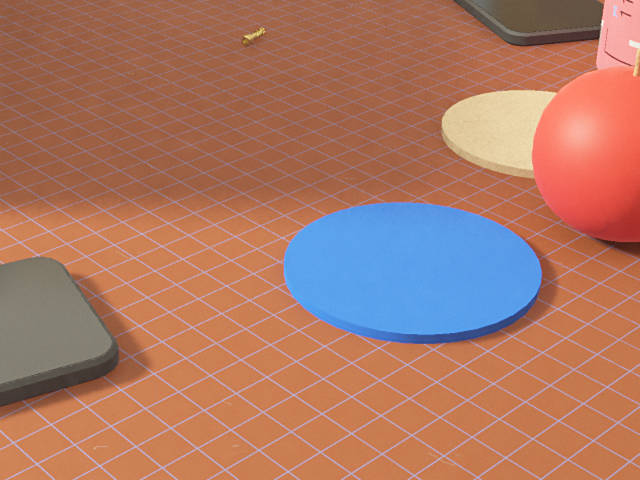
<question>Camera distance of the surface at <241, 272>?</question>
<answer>0.451 m.</answer>
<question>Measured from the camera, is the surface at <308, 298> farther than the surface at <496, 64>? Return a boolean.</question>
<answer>False</answer>
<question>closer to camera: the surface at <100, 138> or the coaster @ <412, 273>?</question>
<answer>The coaster @ <412, 273>.</answer>
